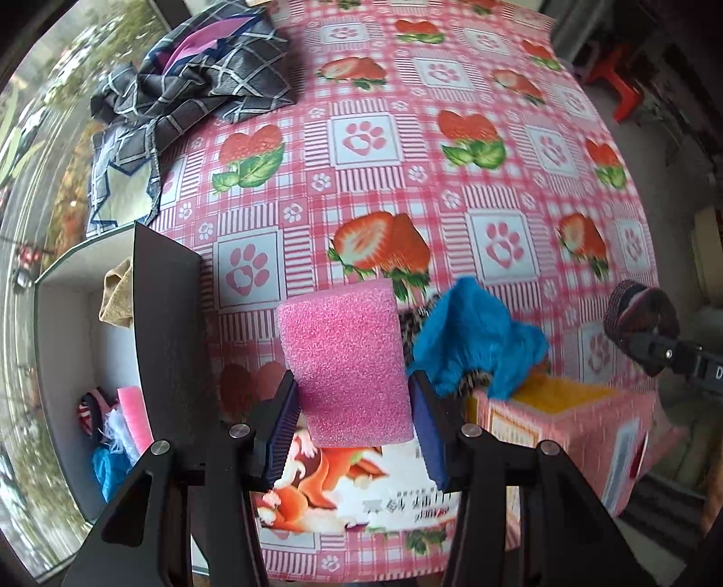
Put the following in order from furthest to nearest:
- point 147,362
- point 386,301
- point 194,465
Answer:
point 147,362
point 386,301
point 194,465

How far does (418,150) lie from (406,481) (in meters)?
0.27

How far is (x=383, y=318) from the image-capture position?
0.10m

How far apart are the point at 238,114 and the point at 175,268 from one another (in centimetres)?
18.3

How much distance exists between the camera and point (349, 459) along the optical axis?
0.500 ft

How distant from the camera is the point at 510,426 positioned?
128 mm

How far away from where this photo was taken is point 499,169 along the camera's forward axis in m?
0.22

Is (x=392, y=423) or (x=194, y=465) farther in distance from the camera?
(x=392, y=423)

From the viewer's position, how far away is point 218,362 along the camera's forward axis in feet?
0.73

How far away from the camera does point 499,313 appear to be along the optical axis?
140 millimetres

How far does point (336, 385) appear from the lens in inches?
4.10

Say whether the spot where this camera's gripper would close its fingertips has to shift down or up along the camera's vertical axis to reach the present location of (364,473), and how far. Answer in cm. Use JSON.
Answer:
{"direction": "down", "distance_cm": 6.8}

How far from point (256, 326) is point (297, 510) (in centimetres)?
14.9

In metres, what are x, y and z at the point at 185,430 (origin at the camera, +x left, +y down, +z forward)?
(0.127, 0.092, 0.165)

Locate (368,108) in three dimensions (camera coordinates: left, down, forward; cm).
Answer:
(-1.3, -20.0, 22.5)

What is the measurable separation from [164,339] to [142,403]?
70 mm

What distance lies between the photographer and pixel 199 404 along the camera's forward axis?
19.3cm

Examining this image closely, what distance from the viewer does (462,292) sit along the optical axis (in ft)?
0.49

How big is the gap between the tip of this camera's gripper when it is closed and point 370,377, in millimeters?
30

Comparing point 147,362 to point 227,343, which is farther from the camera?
point 227,343

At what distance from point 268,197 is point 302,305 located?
17.0 centimetres

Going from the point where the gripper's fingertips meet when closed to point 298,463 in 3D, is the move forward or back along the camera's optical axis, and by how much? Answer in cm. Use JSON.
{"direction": "forward", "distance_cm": 2.3}

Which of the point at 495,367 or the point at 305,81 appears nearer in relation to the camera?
the point at 495,367

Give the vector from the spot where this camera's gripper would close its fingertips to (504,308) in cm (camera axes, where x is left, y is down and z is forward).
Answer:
(-8.2, -3.5, 0.7)

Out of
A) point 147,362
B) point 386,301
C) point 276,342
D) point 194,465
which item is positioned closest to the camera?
point 194,465

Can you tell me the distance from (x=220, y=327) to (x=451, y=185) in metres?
0.24

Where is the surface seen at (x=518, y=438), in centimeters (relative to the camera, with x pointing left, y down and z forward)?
(-8.7, 6.9, 11.7)
